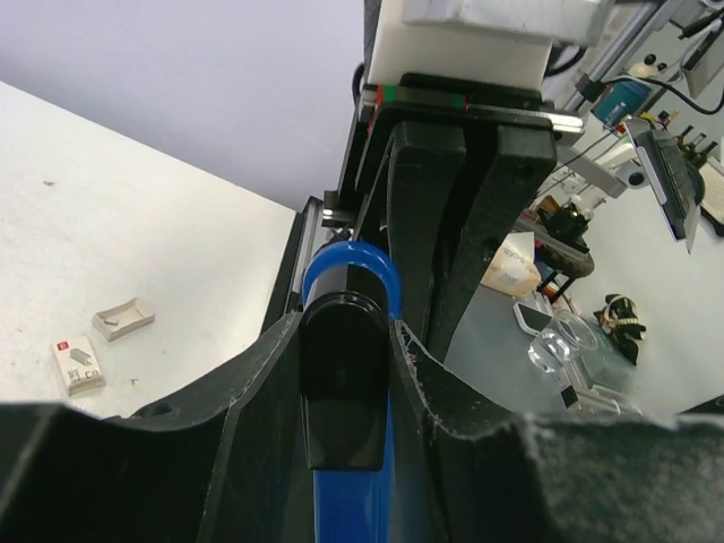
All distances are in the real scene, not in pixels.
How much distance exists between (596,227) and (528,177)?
3.127 m

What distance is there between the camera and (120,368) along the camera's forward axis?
440 mm

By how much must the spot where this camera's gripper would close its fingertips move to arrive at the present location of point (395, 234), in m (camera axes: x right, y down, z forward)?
(0.018, -0.032, 0.008)

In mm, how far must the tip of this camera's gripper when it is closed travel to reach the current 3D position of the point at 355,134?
69

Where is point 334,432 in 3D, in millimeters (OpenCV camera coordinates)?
(-8, 48, 137)

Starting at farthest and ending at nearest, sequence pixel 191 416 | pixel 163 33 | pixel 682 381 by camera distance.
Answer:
pixel 682 381, pixel 163 33, pixel 191 416

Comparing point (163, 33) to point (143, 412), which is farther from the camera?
point (163, 33)

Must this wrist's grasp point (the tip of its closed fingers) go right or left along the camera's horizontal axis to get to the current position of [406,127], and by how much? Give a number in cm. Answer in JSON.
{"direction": "right", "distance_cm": 1.9}

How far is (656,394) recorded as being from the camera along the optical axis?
222.7 cm

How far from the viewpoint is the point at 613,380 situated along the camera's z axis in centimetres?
233.5

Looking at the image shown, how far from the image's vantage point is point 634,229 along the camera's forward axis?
262.8cm

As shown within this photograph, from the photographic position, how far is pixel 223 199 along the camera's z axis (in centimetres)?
71.7

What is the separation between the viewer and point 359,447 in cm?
13.8

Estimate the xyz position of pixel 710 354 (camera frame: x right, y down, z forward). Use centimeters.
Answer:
(165.3, 36.7, 206.7)

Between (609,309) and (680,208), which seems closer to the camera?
(680,208)

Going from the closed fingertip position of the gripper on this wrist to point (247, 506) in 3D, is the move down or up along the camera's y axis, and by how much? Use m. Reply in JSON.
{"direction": "down", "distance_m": 0.022}

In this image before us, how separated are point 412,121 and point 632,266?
2893 mm

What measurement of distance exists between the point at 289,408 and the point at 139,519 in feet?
0.220

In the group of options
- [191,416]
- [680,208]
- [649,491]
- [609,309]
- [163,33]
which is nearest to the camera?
[649,491]

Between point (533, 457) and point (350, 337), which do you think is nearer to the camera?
point (533, 457)

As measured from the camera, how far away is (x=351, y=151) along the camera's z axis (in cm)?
17.1

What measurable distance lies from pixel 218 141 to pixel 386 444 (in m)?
0.732

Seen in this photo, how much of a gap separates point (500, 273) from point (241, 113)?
564 millimetres

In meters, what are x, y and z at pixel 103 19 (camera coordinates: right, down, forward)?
(-0.379, -0.380, 0.650)

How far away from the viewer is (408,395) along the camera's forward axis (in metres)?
0.083

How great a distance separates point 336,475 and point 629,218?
304.4 centimetres

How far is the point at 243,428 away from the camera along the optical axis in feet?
0.236
